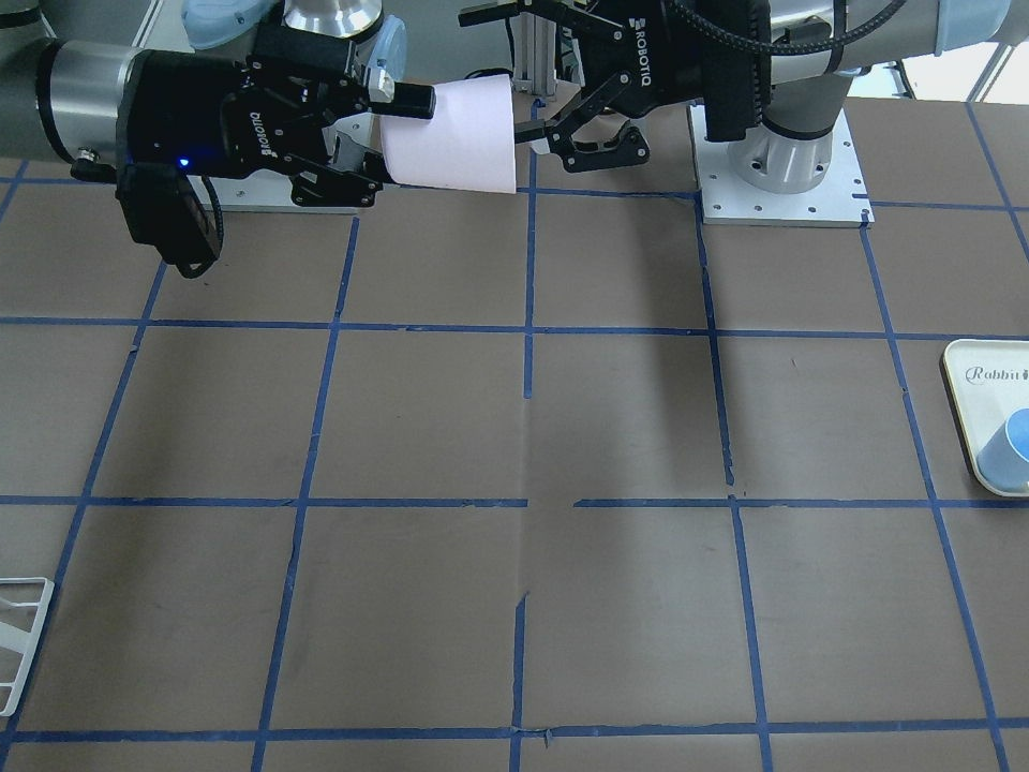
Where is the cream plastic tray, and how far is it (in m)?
(992, 381), 0.961 m
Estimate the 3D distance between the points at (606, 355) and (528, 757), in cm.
46.9
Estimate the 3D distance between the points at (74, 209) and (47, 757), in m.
0.711
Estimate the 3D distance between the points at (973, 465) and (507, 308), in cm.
60.9
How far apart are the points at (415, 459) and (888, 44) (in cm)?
63.7
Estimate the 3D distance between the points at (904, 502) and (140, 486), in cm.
87.2
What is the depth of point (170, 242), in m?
0.457
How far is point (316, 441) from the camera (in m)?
0.881
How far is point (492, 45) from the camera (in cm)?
228.9
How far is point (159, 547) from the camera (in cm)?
80.6
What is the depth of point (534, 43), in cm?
112.0
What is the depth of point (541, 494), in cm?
85.9
